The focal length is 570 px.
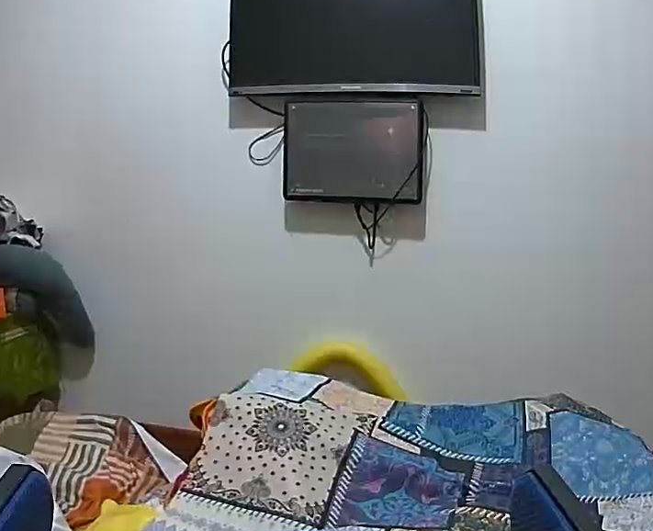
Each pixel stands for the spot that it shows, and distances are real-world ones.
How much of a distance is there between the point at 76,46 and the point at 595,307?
75.14 inches

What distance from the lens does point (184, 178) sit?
1744 mm

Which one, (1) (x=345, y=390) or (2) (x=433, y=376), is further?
(2) (x=433, y=376)

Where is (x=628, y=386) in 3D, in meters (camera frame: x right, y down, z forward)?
(0.943, 0.349, 1.551)

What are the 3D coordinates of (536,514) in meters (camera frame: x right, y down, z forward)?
(0.048, 0.053, 0.111)

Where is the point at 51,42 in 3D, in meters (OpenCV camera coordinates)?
(-0.977, -0.840, 1.790)

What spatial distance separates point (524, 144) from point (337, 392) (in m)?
0.96

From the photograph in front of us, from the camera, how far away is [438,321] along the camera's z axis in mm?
1648

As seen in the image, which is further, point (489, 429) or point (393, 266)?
point (393, 266)

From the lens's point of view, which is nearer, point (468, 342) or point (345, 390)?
point (345, 390)

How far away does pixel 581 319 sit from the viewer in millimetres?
1563

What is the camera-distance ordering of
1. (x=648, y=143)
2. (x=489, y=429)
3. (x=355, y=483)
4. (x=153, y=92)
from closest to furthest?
(x=355, y=483), (x=489, y=429), (x=648, y=143), (x=153, y=92)

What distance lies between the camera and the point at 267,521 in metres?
0.72

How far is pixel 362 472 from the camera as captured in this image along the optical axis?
32.07 inches

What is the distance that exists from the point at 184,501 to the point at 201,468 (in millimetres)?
63

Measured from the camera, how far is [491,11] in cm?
151.5

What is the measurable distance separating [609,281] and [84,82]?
181.3 centimetres

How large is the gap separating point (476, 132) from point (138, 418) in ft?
4.77

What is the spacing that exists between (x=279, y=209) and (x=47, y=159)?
88.4cm

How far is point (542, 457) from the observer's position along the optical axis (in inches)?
33.63

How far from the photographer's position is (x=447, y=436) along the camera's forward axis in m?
0.94

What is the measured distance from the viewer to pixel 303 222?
1.69 m

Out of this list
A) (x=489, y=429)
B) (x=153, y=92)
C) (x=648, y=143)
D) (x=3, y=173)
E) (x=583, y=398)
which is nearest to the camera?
(x=489, y=429)
